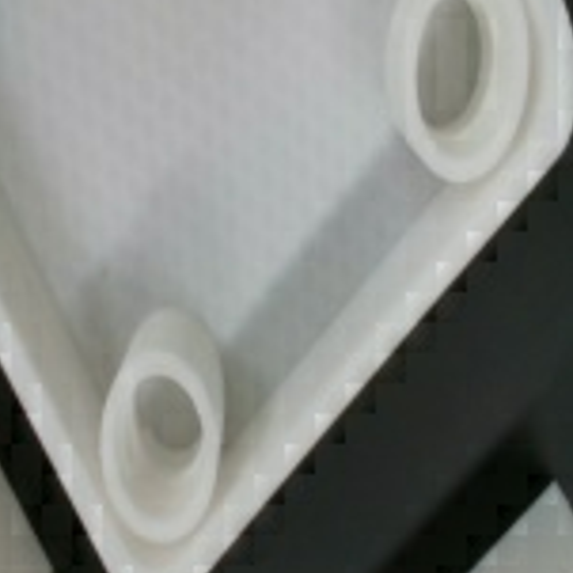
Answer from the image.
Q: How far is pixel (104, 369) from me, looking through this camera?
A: The camera is separated from pixel (104, 369) by 19.2 cm.
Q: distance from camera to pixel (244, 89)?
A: The scene depth at pixel (244, 89) is 18.0 cm.
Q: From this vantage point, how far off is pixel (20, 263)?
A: Along the camera's viewing axis, pixel (20, 263) is 18.1 cm out.
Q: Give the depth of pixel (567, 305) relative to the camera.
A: Pixel (567, 305) has a depth from the camera of 19.5 cm.
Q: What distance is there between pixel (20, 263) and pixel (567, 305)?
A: Pixel (20, 263) and pixel (567, 305) sit about 17.2 cm from each other.
